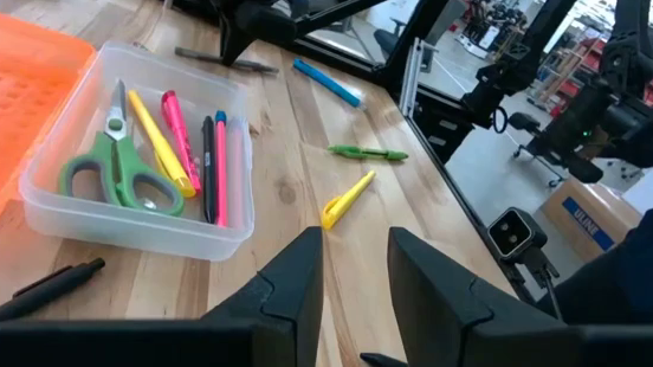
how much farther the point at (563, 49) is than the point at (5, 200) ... 3921 millimetres.
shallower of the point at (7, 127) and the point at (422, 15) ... The point at (7, 127).
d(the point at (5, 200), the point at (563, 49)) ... 5018 millimetres.
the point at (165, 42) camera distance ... 492 millimetres.
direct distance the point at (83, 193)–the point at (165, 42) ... 315 millimetres.
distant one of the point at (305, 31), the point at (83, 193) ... The point at (305, 31).
